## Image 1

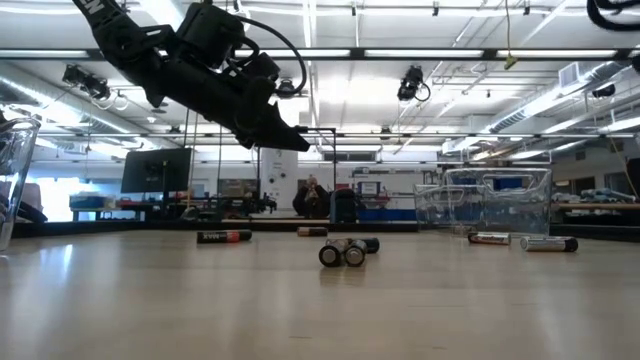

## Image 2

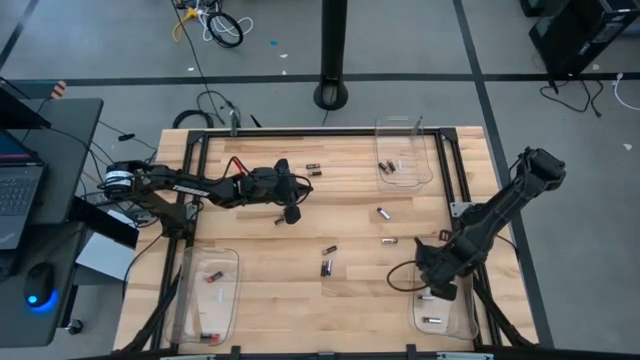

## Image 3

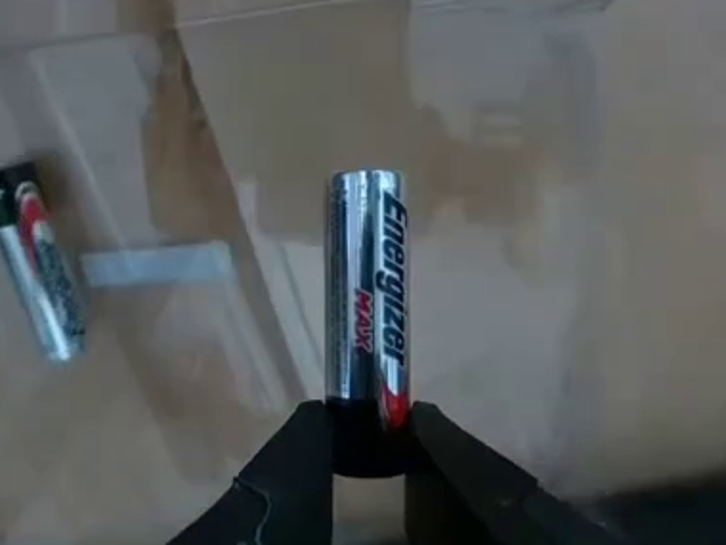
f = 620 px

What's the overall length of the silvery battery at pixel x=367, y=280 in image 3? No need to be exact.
The maximum extent of the silvery battery at pixel x=367, y=280 in image 3 is roughly 4cm.

